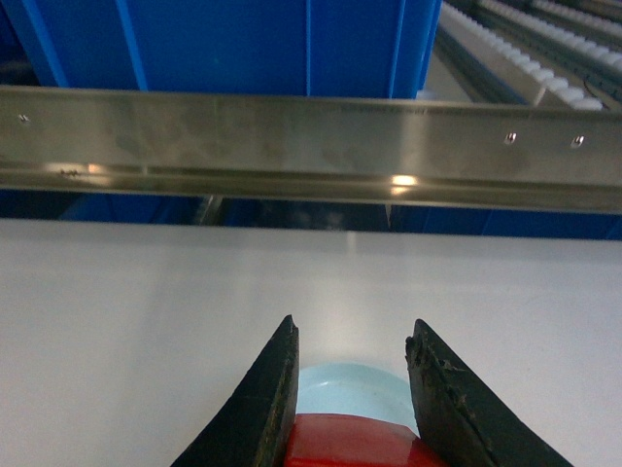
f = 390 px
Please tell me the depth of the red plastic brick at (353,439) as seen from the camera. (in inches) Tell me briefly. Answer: In this image, the depth of the red plastic brick at (353,439) is roughly 3.2 inches.
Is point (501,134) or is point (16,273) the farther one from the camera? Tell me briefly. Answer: Of point (501,134) and point (16,273), the one with the larger depth is point (16,273).
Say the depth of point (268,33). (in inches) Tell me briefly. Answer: Point (268,33) lies at roughly 10.7 inches from the camera.
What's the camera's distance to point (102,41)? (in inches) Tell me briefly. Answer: Looking through the camera, point (102,41) is about 11.1 inches away.
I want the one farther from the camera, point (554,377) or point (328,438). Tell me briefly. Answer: Of point (554,377) and point (328,438), the one farther from the camera is point (554,377).
